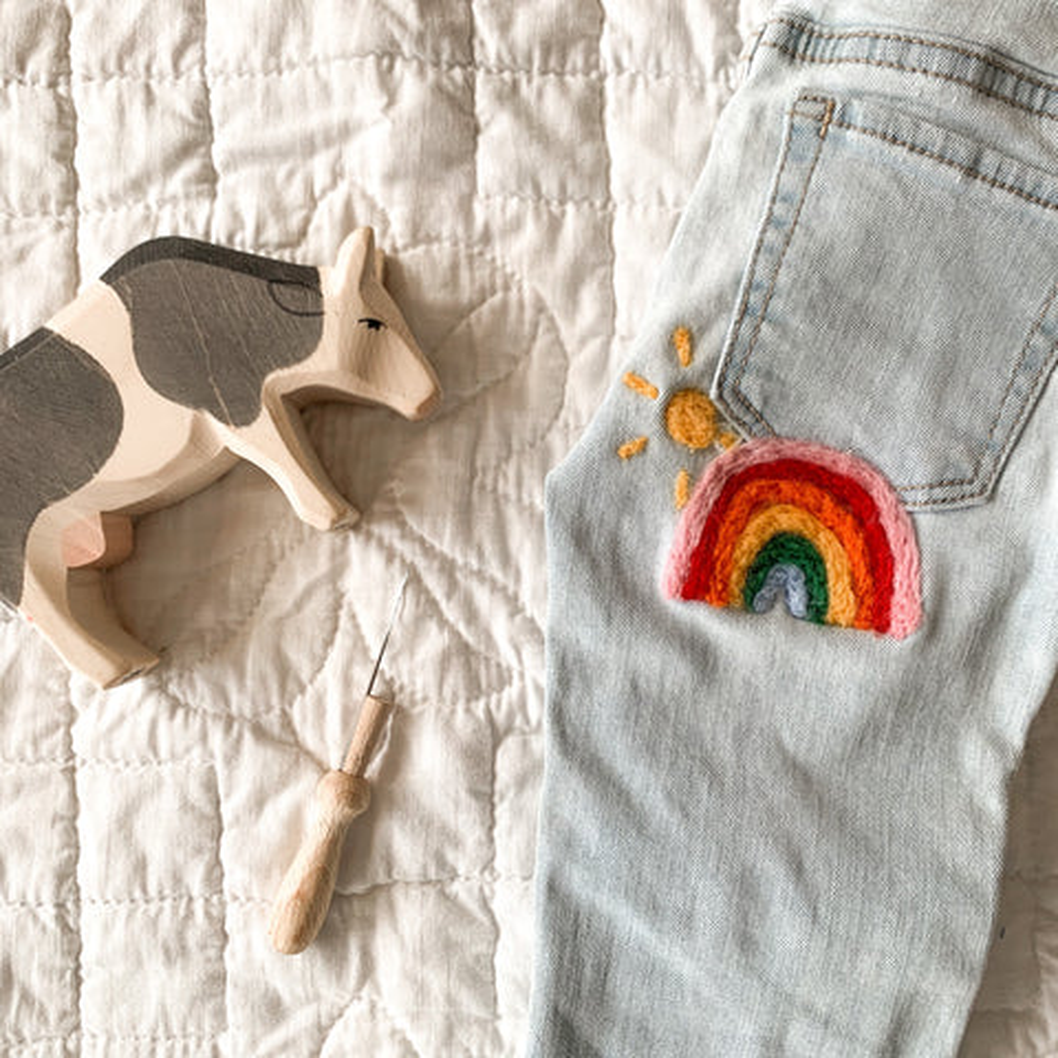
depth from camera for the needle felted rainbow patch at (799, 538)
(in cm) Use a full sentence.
The needle felted rainbow patch at (799, 538) has a depth from the camera of 59.9 centimetres.
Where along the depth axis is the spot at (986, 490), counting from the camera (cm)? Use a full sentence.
The z-distance from the camera to the spot at (986, 490) is 59.3 centimetres.
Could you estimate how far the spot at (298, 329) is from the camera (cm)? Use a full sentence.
In camera coordinates, the spot at (298, 329) has a depth of 61.5 centimetres.
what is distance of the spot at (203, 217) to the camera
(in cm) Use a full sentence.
The spot at (203, 217) is at a depth of 65.5 centimetres.
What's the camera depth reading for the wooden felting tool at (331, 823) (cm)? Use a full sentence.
Along the camera's viewing axis, the wooden felting tool at (331, 823) is 62.2 centimetres out.
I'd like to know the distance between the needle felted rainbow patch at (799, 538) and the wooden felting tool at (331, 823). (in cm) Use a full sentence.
Measured point to point, the needle felted rainbow patch at (799, 538) and the wooden felting tool at (331, 823) are 17.2 centimetres apart.
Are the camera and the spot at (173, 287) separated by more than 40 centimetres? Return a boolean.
true
